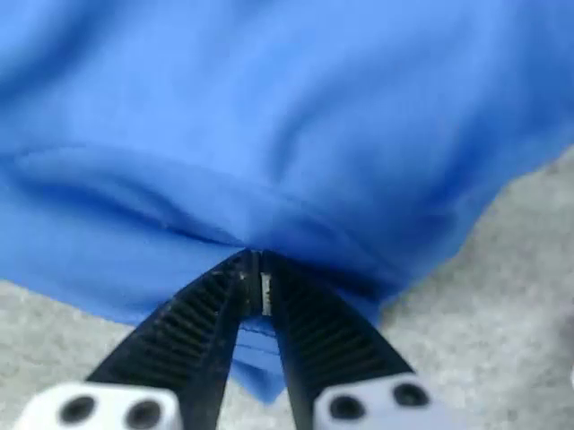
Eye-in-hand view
range delta the point at column 516, row 331 minus the point at column 123, row 46 ... 4.0 cm
lens-to-point at column 91, row 20 distance ... 8.7 cm
the point at column 89, row 277-the point at column 388, row 73 closer to camera ... the point at column 388, row 73
the point at column 256, row 32 depth value ... 8.7 cm
the point at column 519, row 232 depth estimate ... 10.9 cm
est. distance the point at column 388, row 73 to the point at column 519, row 232 ... 5.7 cm
the point at column 123, row 46 ↔ the point at column 516, row 331 distance ... 13.9 cm
